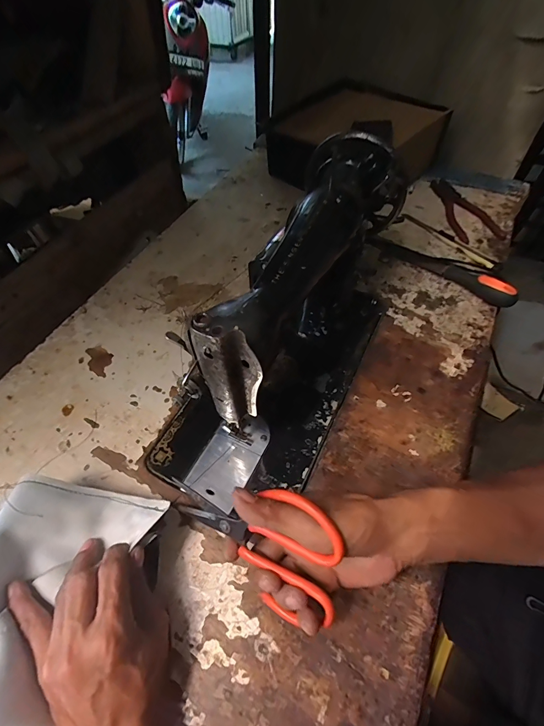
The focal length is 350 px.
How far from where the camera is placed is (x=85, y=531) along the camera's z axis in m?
0.333

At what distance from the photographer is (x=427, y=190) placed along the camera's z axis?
27.23 inches

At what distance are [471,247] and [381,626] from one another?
1.869 ft

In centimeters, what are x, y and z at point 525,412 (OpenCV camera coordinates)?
(88.3, 17.2, 122.0)

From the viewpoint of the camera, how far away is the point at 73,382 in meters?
0.468

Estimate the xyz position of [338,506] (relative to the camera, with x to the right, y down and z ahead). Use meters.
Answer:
(0.051, 0.110, 0.268)

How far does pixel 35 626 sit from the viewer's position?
0.272 meters

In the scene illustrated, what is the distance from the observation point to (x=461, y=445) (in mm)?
399

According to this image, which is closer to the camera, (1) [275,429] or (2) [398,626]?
(2) [398,626]

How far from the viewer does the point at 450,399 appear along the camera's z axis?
436 mm

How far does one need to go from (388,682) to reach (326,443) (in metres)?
0.210

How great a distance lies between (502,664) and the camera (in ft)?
1.323

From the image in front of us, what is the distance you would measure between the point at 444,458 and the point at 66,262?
0.686 metres

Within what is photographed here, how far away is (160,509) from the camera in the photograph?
13.11 inches

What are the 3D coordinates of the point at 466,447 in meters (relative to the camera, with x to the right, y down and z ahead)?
(0.220, 0.096, 0.397)

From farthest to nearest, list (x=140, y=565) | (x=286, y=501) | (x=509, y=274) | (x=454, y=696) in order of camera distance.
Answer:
(x=509, y=274) > (x=454, y=696) > (x=140, y=565) > (x=286, y=501)

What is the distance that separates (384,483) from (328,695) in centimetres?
18.4

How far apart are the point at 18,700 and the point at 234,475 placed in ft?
0.737

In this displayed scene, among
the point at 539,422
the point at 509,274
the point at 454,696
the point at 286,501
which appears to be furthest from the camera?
the point at 539,422

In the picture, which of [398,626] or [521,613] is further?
[521,613]

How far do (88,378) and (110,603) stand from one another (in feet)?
0.970

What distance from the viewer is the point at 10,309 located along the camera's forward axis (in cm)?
59.6

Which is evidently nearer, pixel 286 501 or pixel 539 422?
pixel 286 501
